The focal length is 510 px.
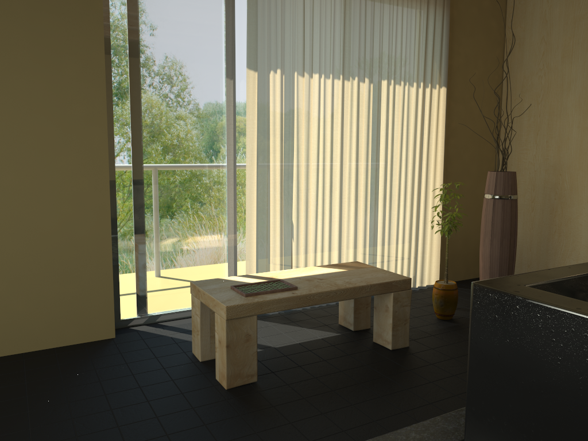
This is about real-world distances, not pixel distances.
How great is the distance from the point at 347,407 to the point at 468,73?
3079 mm

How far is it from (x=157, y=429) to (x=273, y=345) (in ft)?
3.24

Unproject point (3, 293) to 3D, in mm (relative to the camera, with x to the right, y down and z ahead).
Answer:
(-1548, 431, 2710)

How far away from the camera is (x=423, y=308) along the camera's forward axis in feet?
11.9

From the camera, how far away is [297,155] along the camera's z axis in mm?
3462

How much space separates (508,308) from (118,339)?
239cm

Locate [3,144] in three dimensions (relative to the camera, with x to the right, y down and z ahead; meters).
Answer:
(-1.51, -0.35, 2.64)

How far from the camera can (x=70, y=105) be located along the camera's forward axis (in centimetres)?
278

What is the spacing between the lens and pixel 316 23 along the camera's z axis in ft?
11.2

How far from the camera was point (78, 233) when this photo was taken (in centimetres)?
286

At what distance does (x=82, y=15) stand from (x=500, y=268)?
303 centimetres

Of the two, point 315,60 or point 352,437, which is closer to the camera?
point 352,437

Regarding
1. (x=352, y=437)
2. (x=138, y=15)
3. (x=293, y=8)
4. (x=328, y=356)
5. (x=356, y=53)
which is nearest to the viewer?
(x=352, y=437)

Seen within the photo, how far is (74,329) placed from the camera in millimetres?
2907

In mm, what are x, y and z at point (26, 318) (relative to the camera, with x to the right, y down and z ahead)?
(-1460, 576, 2776)

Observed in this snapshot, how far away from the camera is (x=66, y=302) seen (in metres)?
2.87

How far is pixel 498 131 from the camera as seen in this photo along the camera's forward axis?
3512 mm

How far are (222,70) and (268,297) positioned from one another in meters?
1.65

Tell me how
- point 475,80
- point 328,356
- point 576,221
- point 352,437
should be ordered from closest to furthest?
point 352,437 < point 328,356 < point 576,221 < point 475,80

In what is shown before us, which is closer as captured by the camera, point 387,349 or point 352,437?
point 352,437

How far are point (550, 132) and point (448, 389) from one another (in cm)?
259

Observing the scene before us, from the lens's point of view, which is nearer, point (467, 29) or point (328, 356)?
point (328, 356)

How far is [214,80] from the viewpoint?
333 cm
